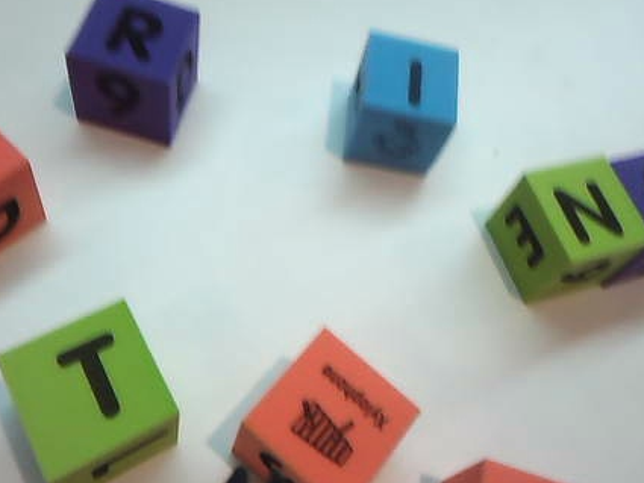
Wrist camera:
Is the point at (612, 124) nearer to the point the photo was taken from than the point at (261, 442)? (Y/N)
N

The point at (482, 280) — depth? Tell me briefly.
Close to 36.4 cm.

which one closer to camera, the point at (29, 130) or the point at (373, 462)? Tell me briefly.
The point at (373, 462) is closer.

